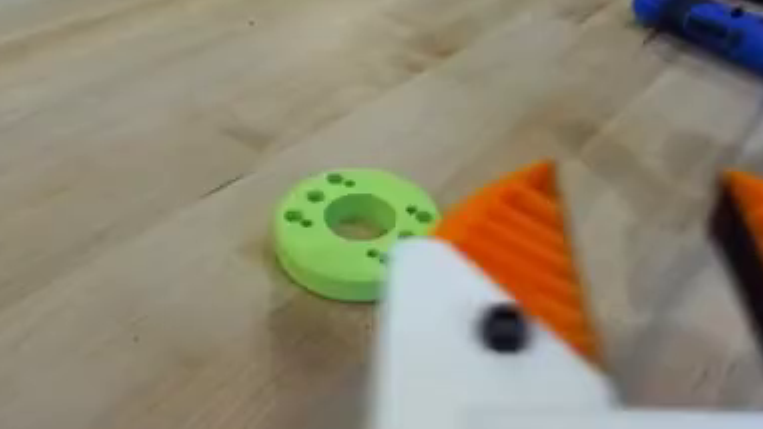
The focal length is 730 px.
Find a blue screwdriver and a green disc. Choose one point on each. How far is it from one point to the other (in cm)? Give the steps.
Blue screwdriver: at (752, 36), depth ~ 60.8 cm
Green disc: at (352, 226), depth ~ 40.4 cm
Difference in the image plane ~ 33.3 cm
Depth difference = 60.8 - 40.4 = 20.4 cm
Straight-line distance = sqrt(difference in the image plane**2 + depth difference**2) = sqrt(33.3**2 + 20.4**2) = 39.1 cm
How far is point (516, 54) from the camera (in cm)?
59.7
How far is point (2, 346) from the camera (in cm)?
31.9
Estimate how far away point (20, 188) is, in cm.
39.9
